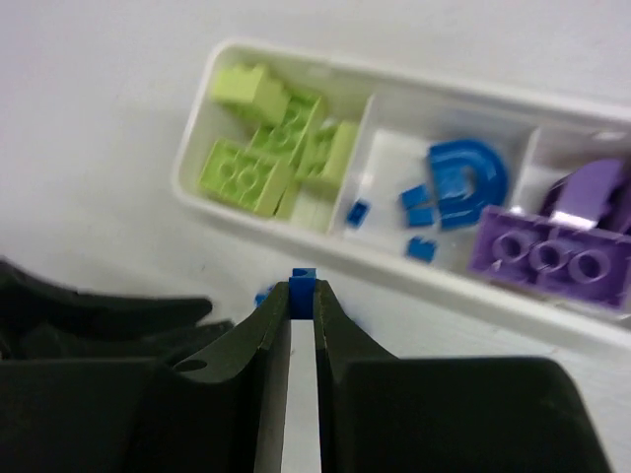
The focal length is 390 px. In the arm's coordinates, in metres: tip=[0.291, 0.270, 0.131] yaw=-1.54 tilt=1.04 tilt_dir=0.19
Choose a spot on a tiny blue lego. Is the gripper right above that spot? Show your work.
Tiny blue lego: pixel (419, 217)
Where the gripper would land: (303, 289)
Error right in the picture ≈ 0.043 m
Error up in the picture ≈ 0.042 m
Picture right, in the arm's axes = (cos(yaw), sin(yaw)) = (cos(-1.54), sin(-1.54)) = (0.031, -1.000)
Picture up, in the arm's axes = (-sin(yaw), cos(yaw)) = (1.000, 0.031)
Move = error right × picture right + error up × picture up = 0.043 × (0.031, -1.000) + 0.042 × (1.000, 0.031) = (0.043, -0.042) m
Target = tip + move = (0.291, 0.270) + (0.043, -0.042) = (0.334, 0.228) m
Length of the move = √(0.043² + (-0.042)²) = 0.060 m
Lined up (within 0.02 m)? 0.060 ≥ 0.02, so no
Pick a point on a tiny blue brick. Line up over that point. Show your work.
Tiny blue brick: pixel (417, 196)
Where the gripper would land: (303, 289)
Error right in the picture ≈ 0.043 m
Error up in the picture ≈ 0.054 m
Picture right, in the arm's axes = (cos(yaw), sin(yaw)) = (cos(-1.54), sin(-1.54)) = (0.031, -1.000)
Picture up, in the arm's axes = (-sin(yaw), cos(yaw)) = (1.000, 0.031)
Move = error right × picture right + error up × picture up = 0.043 × (0.031, -1.000) + 0.054 × (1.000, 0.031) = (0.055, -0.041) m
Target = tip + move = (0.291, 0.270) + (0.055, -0.041) = (0.346, 0.229) m
Length of the move = √(0.055² + (-0.041)²) = 0.069 m
Lined up to begin with (within 0.02 m)? 0.069 ≥ 0.02, so no
